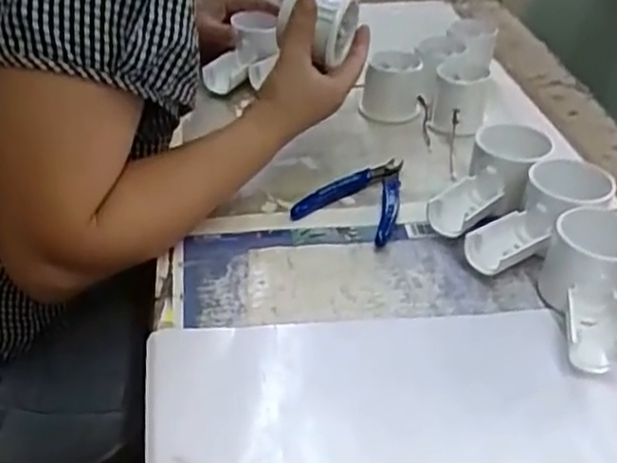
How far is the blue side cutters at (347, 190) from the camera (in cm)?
57.3
